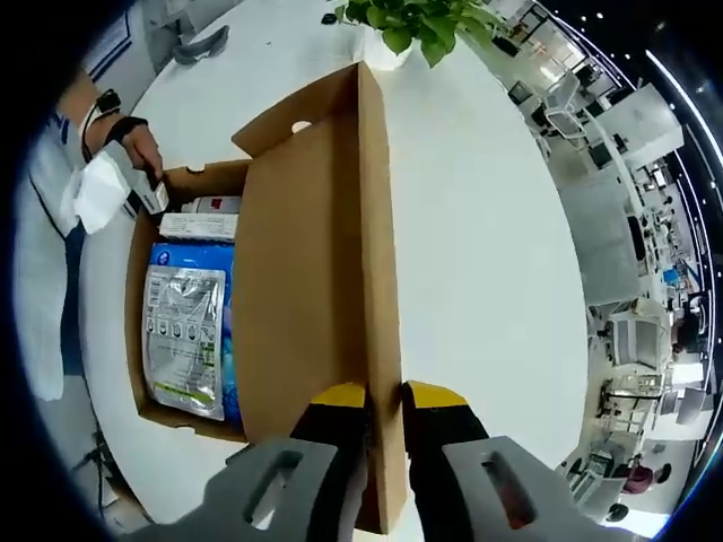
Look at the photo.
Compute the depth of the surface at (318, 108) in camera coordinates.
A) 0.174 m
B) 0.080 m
A
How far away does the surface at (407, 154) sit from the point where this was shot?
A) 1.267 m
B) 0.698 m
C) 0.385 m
C
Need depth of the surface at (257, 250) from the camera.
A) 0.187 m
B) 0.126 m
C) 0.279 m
A
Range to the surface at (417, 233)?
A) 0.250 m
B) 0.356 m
B
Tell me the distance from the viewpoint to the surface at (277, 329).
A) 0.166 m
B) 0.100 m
A
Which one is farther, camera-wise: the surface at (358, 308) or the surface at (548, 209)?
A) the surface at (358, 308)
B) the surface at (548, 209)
B
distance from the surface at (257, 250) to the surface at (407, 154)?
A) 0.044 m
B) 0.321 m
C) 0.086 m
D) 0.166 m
B
